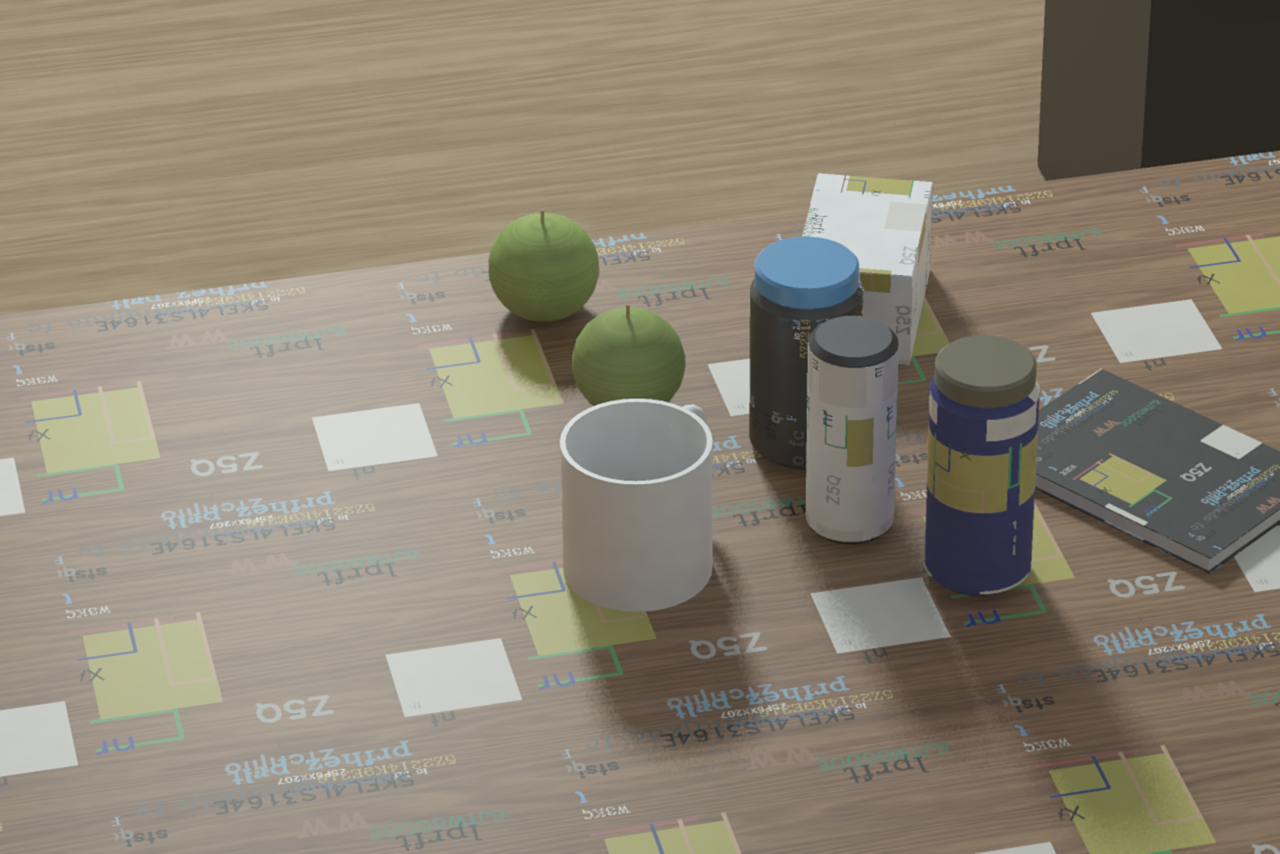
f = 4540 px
A string stretched from the can seen at <851, 429> to the surface at <1102, 486> would measure 0.18 meters.
Looking through the camera, the surface at <948, 433> is about 2.62 meters away.
Of the mug seen at <637, 504> and the surface at <945, 179>, the one farther from the camera is the surface at <945, 179>.
